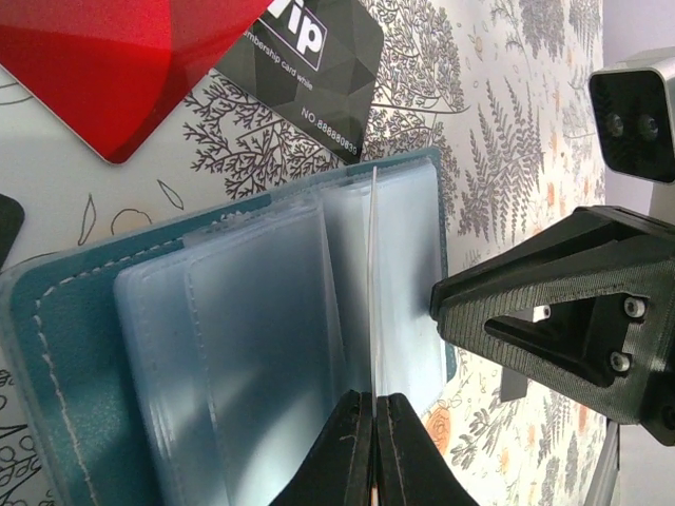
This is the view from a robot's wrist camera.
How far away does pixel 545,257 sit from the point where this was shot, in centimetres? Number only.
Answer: 17
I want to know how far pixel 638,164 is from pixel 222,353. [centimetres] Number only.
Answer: 16
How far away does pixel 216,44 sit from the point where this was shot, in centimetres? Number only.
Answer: 11
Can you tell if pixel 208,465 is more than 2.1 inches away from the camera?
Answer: yes
